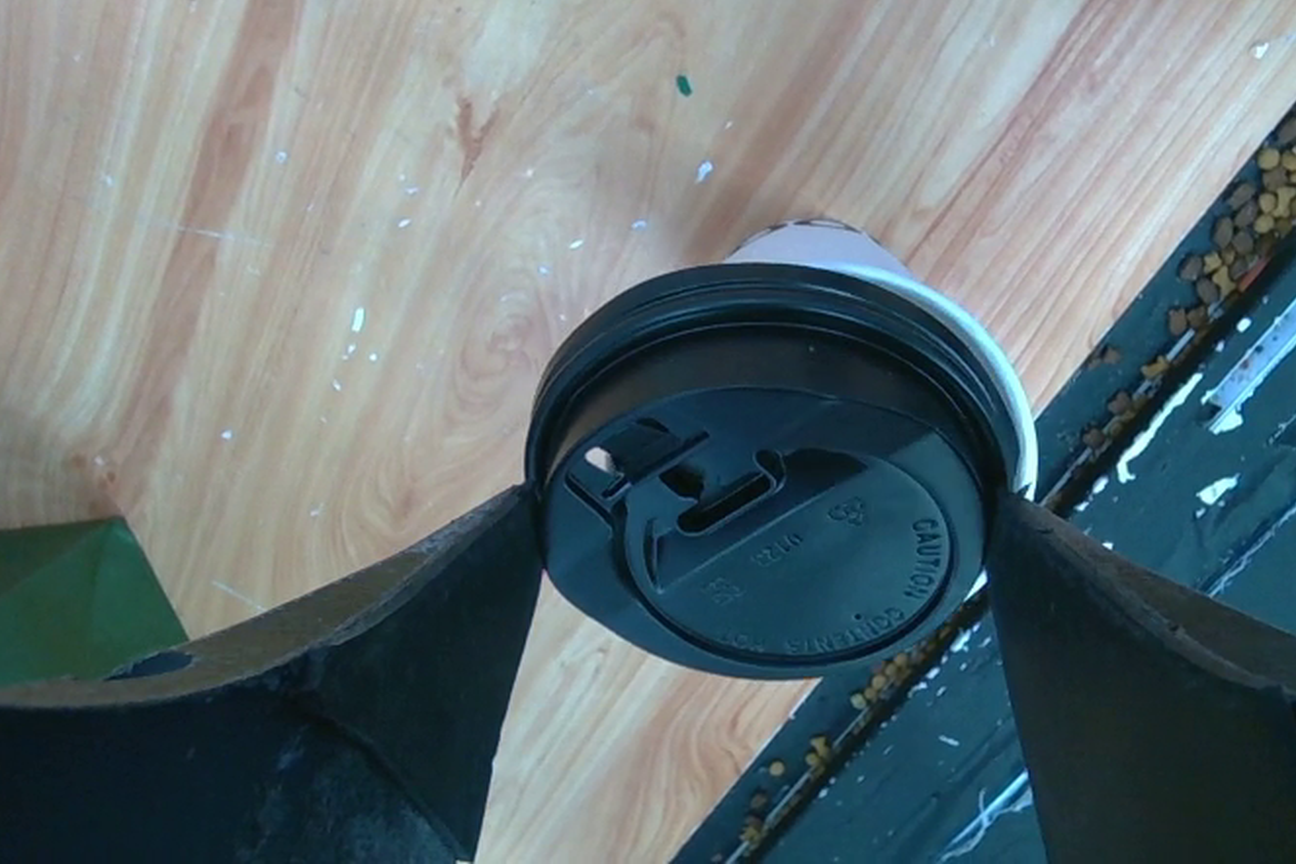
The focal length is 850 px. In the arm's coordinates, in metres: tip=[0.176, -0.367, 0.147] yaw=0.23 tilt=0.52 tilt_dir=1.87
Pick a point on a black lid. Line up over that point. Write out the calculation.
Black lid: at (769, 513)
Going straight down, the gripper lands at: (763, 501)
Gap right in the image ≈ 0.000 m
Gap up in the image ≈ 0.002 m
Image right, in the arm's axes = (cos(yaw), sin(yaw)) = (cos(0.23), sin(0.23)) = (0.974, 0.228)
Image up, in the arm's axes = (-sin(yaw), cos(yaw)) = (-0.228, 0.974)
Move = gap right × image right + gap up × image up = 0.000 × (0.974, 0.228) + 0.002 × (-0.228, 0.974) = (0.000, 0.002) m
Target = tip + move = (0.176, -0.367) + (0.000, 0.002) = (0.176, -0.365) m
Distance to move = √(0.000² + 0.002²) = 0.002 m
Lined up before moving (within 0.02 m)? 0.002 < 0.02, so yes
